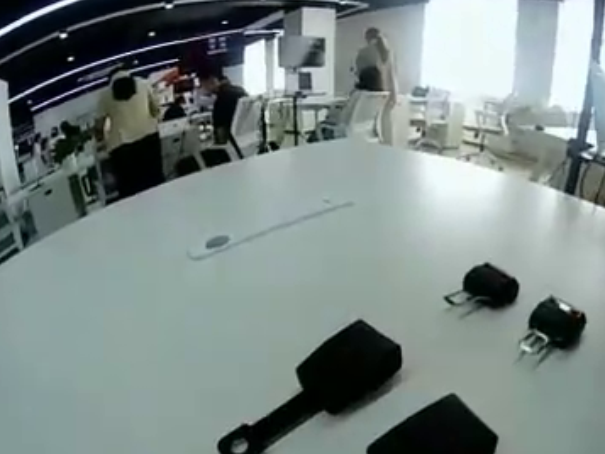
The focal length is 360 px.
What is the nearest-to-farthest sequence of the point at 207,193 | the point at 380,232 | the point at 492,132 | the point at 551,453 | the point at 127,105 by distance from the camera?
1. the point at 551,453
2. the point at 380,232
3. the point at 207,193
4. the point at 127,105
5. the point at 492,132

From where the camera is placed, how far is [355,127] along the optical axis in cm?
300.2

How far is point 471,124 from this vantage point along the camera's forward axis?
3.90 m

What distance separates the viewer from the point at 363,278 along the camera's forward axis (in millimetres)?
381

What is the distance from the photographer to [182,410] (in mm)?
237

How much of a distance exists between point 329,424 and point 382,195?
0.47m

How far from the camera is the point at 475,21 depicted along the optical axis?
372.4 cm

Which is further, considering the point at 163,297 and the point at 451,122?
the point at 451,122

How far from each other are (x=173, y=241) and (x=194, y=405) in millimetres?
326

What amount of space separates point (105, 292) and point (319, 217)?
1.073ft

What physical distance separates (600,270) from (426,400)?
1.132 ft

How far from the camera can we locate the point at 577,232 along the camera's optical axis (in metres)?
0.46

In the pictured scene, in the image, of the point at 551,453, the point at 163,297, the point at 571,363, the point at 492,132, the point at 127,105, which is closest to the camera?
the point at 551,453

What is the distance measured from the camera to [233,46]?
568.4 centimetres

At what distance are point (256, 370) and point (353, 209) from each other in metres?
0.35

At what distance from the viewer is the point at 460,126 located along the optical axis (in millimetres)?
3827

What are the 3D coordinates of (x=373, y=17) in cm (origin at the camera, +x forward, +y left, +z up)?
(482.0, -84.2, 328.6)

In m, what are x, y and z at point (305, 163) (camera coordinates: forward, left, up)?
(0.885, -0.004, 0.158)

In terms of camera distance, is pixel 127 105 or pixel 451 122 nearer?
pixel 127 105

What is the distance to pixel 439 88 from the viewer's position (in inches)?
167.99

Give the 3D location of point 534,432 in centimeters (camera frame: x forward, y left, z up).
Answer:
(17.8, -15.6, -13.9)

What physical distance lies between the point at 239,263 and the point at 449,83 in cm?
460.8

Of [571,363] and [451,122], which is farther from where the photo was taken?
[451,122]
